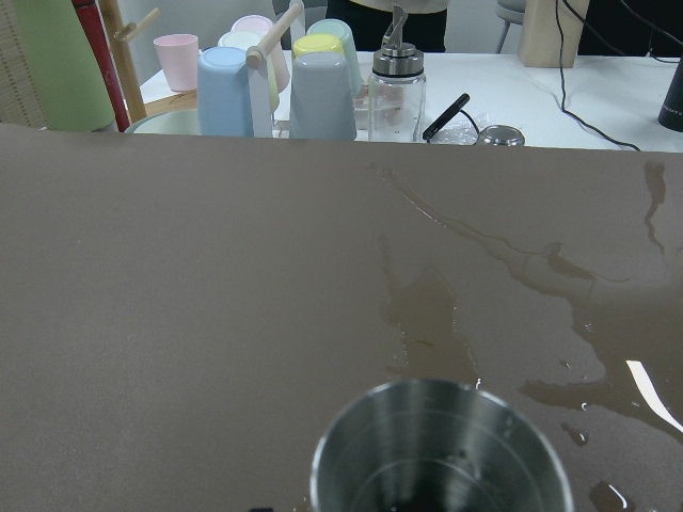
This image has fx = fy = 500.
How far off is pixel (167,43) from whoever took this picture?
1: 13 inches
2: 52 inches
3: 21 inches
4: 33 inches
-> 4
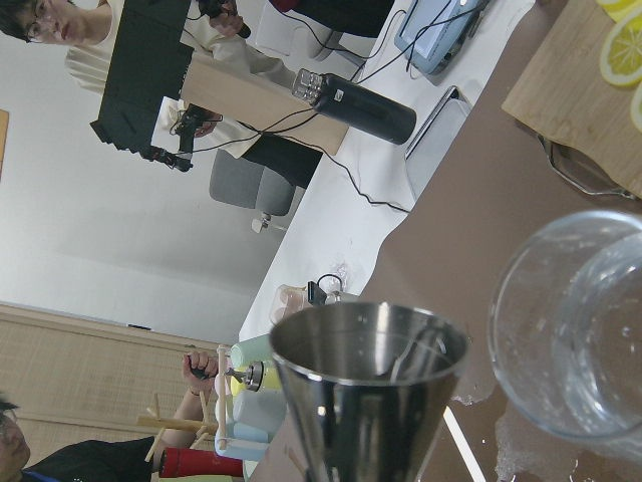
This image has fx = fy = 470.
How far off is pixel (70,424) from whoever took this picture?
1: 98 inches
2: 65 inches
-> 2
